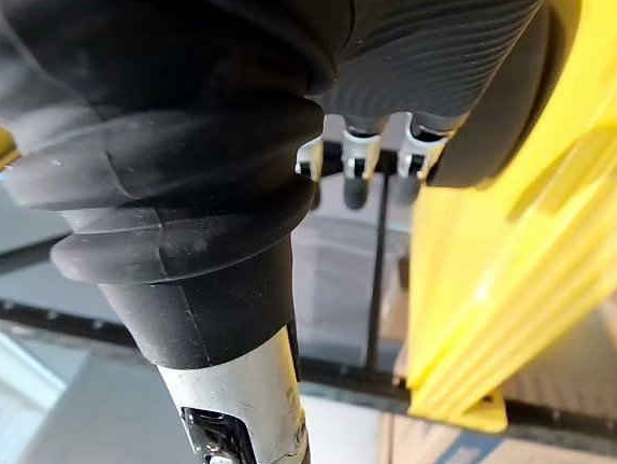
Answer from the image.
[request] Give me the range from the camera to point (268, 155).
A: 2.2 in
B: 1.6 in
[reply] A: 2.2 in
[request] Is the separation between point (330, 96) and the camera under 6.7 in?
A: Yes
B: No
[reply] A: Yes
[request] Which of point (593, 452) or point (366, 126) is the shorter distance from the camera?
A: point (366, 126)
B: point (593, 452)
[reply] A: point (366, 126)
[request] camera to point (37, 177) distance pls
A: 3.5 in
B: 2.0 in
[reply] B: 2.0 in
